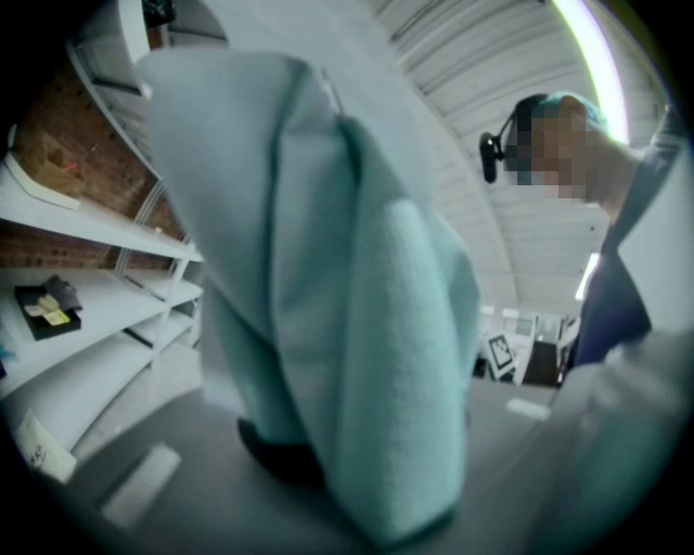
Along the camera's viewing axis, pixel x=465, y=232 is 76.4 in out.
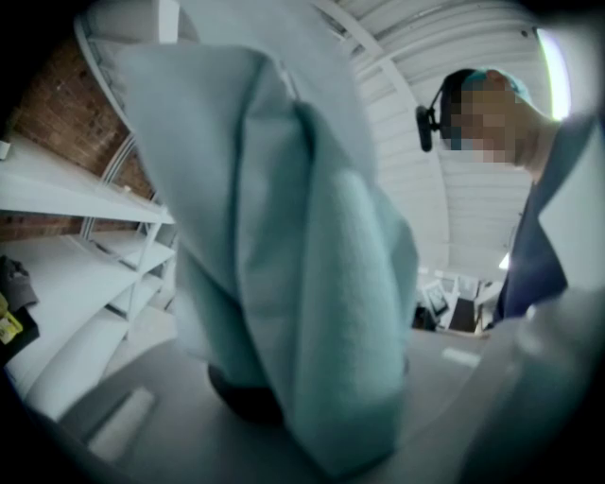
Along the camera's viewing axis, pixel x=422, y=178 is 56.9 in out.
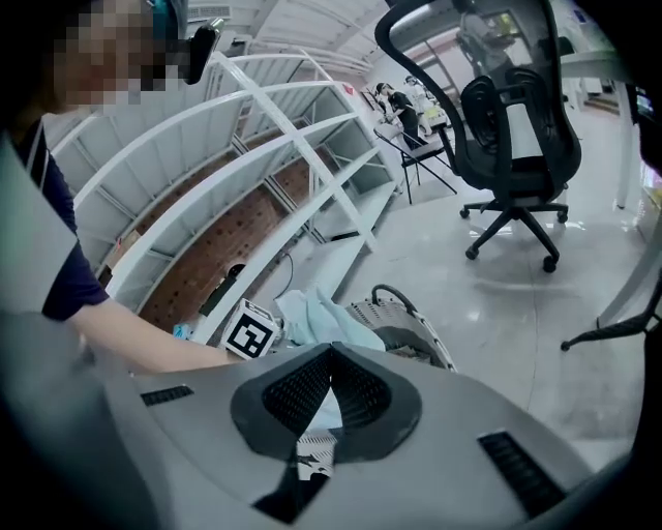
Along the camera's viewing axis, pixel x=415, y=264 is 33.8 in out.
